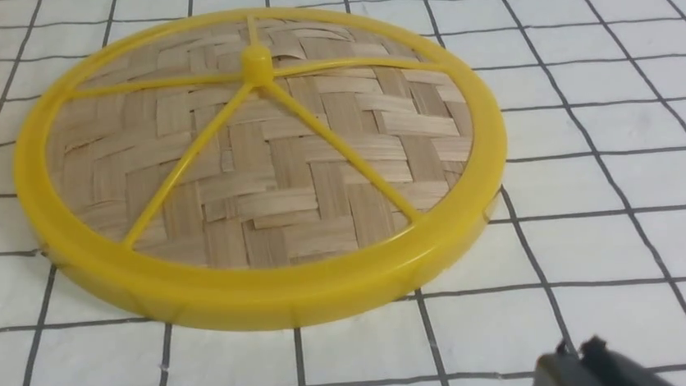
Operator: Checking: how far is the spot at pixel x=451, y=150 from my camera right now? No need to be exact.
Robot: Around 323 mm
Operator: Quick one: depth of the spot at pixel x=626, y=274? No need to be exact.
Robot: Around 299 mm
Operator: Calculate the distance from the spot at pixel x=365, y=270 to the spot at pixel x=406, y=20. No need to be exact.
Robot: Around 222 mm
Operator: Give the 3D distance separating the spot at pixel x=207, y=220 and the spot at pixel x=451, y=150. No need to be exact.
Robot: Around 109 mm
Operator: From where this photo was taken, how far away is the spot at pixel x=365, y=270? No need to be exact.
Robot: Around 273 mm
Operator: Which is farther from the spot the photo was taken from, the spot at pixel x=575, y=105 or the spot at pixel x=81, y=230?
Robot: The spot at pixel x=575, y=105
